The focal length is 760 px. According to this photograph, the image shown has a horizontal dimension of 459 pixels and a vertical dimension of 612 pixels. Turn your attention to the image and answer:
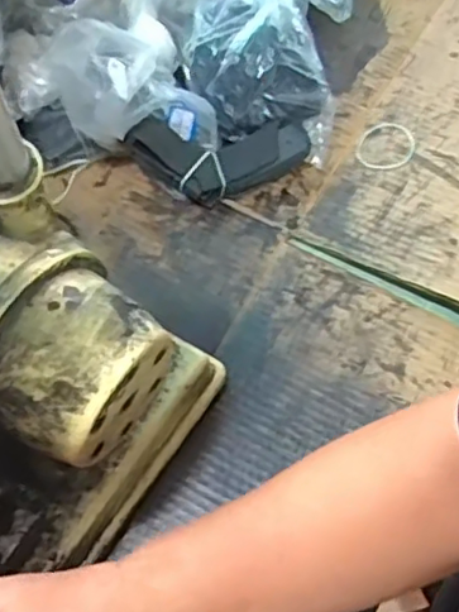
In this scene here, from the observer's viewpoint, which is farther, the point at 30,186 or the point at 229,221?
the point at 229,221

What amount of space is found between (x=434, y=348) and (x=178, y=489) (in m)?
0.231

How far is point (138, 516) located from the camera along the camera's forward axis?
0.553m

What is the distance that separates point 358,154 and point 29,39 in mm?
312

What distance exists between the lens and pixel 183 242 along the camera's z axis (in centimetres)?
65.3

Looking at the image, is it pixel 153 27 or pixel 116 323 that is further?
pixel 153 27

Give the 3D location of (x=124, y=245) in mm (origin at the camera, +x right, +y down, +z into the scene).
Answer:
(-89, -51, 652)

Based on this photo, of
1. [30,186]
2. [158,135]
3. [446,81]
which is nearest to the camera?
[30,186]

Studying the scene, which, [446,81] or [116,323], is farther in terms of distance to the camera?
[446,81]

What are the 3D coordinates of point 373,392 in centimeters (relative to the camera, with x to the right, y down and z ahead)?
(11.3, 6.8, 59.1)

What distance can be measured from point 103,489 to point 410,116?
442mm

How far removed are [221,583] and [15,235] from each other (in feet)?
0.695

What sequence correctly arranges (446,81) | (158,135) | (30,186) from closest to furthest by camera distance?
(30,186) → (158,135) → (446,81)

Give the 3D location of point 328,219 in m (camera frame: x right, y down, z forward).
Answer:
(0.087, -0.076, 0.660)

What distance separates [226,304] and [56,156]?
20.0 cm

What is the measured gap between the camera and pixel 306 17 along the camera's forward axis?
2.332 ft

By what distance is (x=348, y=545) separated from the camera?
0.375 m

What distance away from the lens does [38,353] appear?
39.9 centimetres

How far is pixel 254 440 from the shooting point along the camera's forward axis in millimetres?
574

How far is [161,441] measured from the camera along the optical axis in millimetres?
542

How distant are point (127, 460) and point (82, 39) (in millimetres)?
310

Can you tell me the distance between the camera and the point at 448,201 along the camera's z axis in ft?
2.158

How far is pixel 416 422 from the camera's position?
1.294 feet
